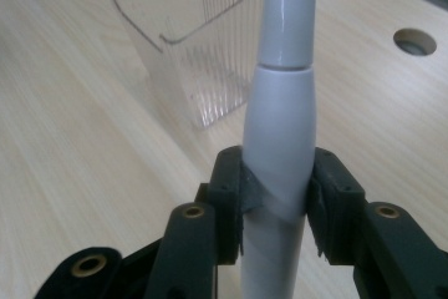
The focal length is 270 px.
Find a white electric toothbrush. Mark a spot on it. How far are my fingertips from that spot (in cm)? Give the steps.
Where the fingertips would meet: pixel (269, 165), depth: about 11.2 cm
White electric toothbrush: pixel (280, 121), depth: about 7.9 cm
Forward = object depth - fingertip depth = 7.9 - 11.2 = -3.3 cm
Right of the fingertips: about 0.1 cm
Down from the fingertips: about -1.5 cm
Total distance = sqrt(forward^2 + right^2 + down^2) = sqrt((-3.3)^2 + 0.1^2 + (-1.5)^2) = 3.6 cm
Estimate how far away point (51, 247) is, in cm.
21.2
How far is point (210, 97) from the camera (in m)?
0.233
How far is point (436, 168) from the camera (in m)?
0.246
